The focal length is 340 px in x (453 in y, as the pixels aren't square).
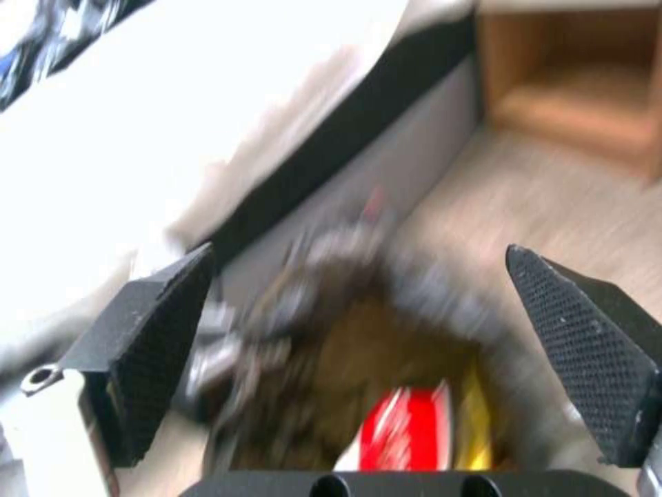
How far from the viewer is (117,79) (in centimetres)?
53.5

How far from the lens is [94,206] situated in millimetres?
542

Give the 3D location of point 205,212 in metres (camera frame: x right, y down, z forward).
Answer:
(-0.228, -0.048, 0.612)

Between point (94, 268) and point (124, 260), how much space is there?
0.05 m

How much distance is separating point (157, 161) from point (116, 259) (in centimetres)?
14.2

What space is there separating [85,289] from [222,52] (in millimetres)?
384

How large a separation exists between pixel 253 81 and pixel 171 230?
0.813ft

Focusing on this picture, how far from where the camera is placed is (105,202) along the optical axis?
0.55 metres

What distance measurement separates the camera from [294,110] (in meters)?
0.64

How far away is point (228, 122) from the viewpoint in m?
0.59

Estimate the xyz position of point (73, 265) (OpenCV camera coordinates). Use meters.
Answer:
(-0.422, 0.023, 0.545)

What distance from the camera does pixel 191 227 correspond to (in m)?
0.61

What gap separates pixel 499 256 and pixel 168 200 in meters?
0.69

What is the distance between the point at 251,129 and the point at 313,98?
0.13 meters

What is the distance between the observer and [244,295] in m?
0.72

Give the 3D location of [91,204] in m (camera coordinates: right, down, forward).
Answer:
(-0.389, -0.052, 0.540)

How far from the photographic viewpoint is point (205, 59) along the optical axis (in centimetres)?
58.0

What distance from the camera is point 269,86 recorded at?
615 millimetres
